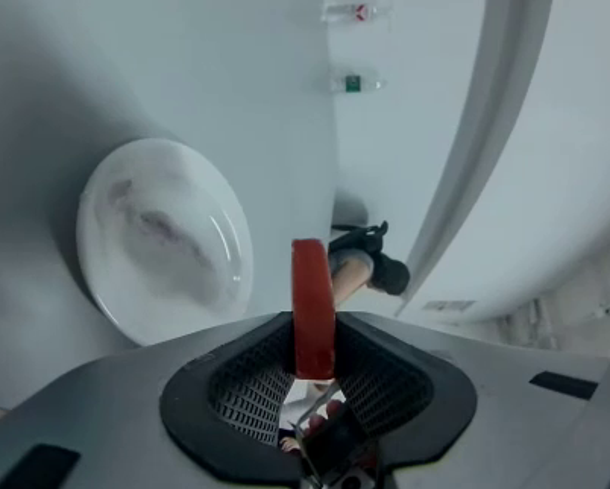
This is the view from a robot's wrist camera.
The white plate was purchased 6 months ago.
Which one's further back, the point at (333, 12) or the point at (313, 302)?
The more distant is the point at (333, 12).
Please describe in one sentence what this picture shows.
A gripper with black, mesh-textured jaws holds a red block-shaped object near a white plate on a pale surface, with two clear bottles and part of a person visible in the background.
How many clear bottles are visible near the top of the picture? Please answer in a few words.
Two bottles
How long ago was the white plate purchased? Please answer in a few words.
6 months ago
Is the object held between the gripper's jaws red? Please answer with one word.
Yes
